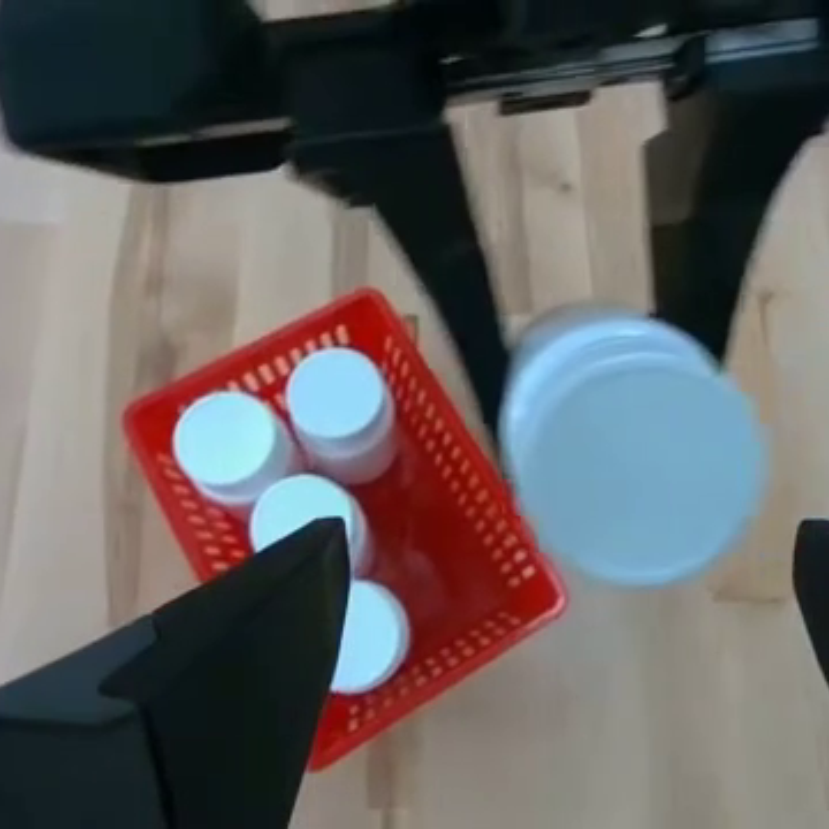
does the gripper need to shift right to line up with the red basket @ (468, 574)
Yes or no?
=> No.
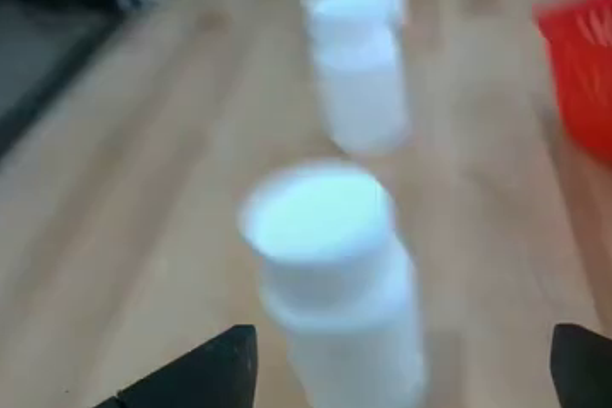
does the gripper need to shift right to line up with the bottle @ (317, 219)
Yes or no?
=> No.
